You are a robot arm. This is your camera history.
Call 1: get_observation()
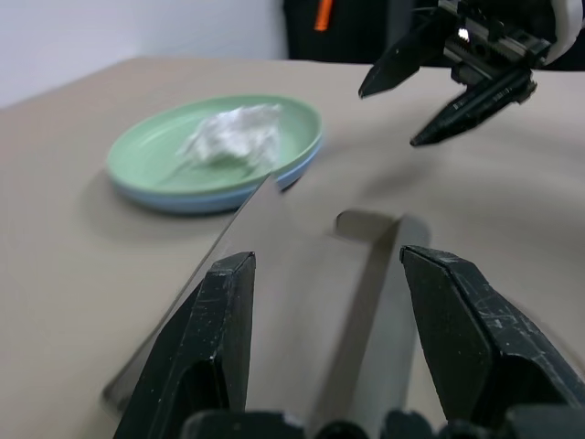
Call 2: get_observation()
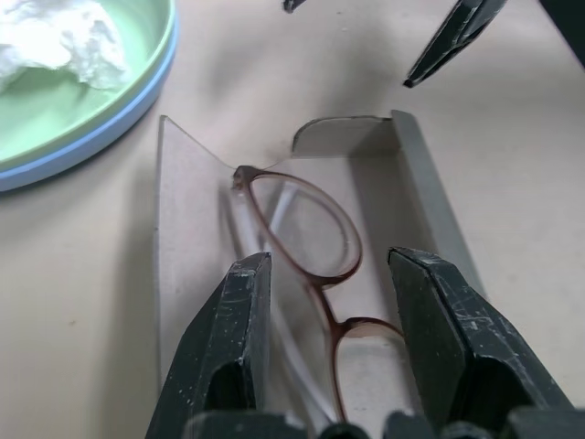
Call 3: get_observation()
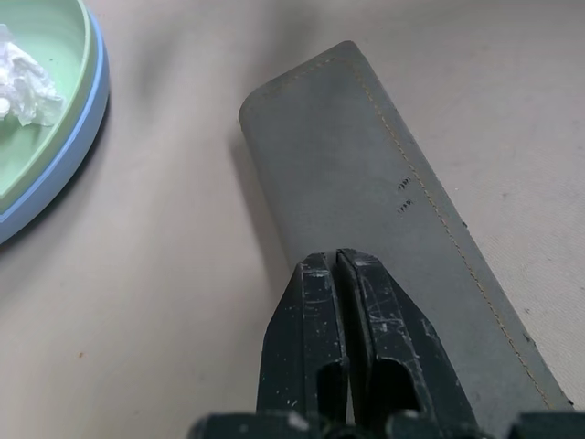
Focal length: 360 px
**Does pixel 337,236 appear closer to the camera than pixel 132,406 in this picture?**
yes

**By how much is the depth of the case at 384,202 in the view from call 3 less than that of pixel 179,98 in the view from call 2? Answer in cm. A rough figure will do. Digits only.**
8

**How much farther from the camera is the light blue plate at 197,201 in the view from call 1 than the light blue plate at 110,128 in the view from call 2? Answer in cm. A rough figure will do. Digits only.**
10

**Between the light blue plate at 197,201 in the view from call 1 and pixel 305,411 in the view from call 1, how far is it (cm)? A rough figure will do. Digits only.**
16

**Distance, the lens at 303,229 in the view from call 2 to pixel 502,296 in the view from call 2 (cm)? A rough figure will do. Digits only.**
9

